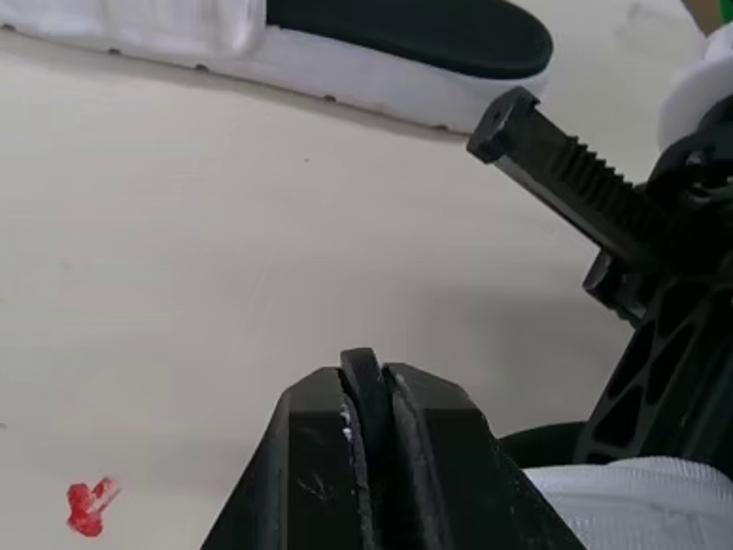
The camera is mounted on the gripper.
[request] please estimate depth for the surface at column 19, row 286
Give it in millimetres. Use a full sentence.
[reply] Seen from the camera, the surface at column 19, row 286 lies at a depth of 193 mm.
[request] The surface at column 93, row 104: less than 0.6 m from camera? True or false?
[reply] True
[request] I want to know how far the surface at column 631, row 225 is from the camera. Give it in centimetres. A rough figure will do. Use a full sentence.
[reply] The distance from the camera to the surface at column 631, row 225 is 14 cm.
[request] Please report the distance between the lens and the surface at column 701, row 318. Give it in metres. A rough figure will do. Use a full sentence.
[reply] The distance between the lens and the surface at column 701, row 318 is 0.13 m.
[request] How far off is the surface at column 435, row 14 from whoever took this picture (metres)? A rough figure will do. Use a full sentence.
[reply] The depth of the surface at column 435, row 14 is 0.30 m.
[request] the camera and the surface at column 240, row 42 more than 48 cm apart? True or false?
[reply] False
